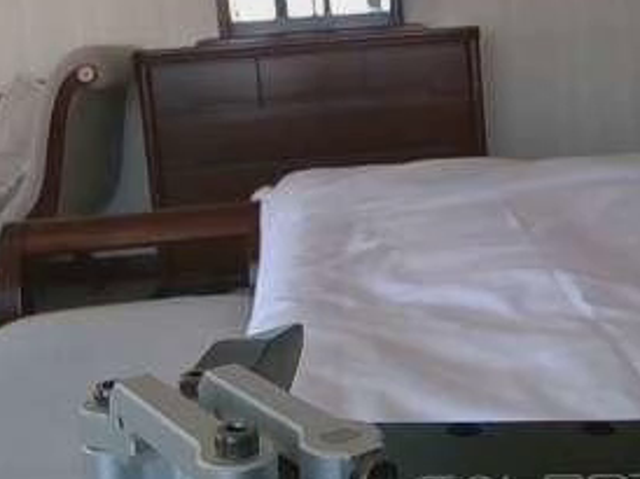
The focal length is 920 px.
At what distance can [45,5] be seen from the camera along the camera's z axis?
3.559 metres

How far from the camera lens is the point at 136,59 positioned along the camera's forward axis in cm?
312.7

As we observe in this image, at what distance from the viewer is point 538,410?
60.4 cm

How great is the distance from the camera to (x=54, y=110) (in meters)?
2.890

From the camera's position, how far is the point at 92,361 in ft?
4.463

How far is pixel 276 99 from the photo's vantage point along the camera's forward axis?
312.4cm

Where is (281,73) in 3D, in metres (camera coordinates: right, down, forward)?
(-0.124, -0.560, 3.109)

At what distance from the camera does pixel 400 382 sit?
69.4 cm

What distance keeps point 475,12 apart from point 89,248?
7.416 ft

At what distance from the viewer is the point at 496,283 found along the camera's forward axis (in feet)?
2.934

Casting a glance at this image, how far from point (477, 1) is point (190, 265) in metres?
1.475

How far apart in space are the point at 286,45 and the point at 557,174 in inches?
72.44

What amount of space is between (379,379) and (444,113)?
98.17 inches

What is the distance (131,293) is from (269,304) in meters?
2.375

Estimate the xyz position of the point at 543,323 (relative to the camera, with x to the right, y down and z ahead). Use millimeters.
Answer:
(187, 70, 763)

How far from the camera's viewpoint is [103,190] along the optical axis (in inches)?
132.67

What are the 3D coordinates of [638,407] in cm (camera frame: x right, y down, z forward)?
(20.3, 10.8, 57.8)

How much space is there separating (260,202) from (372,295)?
28.57 inches
